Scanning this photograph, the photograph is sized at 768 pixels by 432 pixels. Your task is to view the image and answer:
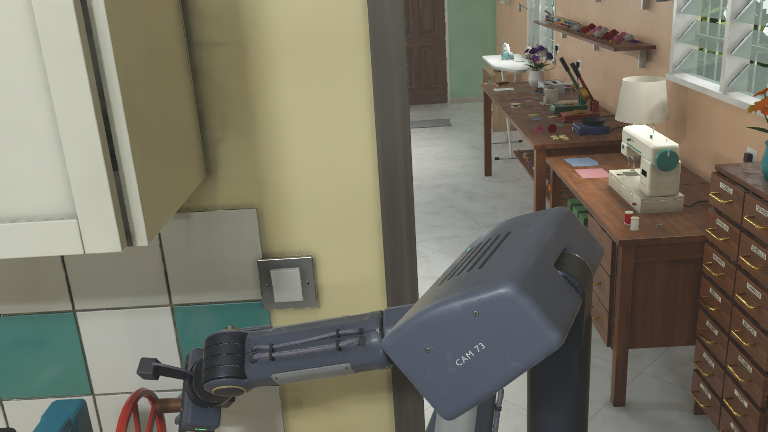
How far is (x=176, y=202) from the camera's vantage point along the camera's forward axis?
0.888 m

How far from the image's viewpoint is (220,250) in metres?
1.079

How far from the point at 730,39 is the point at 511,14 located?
17.404 ft

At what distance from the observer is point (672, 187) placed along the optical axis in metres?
2.922

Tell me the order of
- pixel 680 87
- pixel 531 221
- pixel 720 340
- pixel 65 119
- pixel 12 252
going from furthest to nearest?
pixel 680 87, pixel 720 340, pixel 12 252, pixel 65 119, pixel 531 221

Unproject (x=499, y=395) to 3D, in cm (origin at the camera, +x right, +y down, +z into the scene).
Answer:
(13.6, 21.1, 84.1)

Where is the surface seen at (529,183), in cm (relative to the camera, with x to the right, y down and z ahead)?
(122.2, -27.3, 600.0)

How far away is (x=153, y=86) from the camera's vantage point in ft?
2.710

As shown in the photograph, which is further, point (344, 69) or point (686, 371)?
point (686, 371)

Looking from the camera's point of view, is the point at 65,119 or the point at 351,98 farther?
the point at 351,98

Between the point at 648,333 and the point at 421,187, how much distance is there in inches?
130.81

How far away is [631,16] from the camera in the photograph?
4238mm

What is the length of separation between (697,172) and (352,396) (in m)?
2.818

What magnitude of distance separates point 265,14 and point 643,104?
294.3cm

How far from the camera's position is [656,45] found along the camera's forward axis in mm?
3878

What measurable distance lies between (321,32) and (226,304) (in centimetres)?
43.9

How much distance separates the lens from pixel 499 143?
7346 millimetres

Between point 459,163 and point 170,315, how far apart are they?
5748mm

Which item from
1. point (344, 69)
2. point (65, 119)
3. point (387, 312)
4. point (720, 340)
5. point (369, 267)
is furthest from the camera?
point (720, 340)

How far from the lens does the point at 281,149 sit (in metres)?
1.033

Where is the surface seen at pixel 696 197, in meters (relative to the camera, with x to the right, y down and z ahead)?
(1.363, -0.081, 3.116)

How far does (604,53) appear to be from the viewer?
4799 millimetres
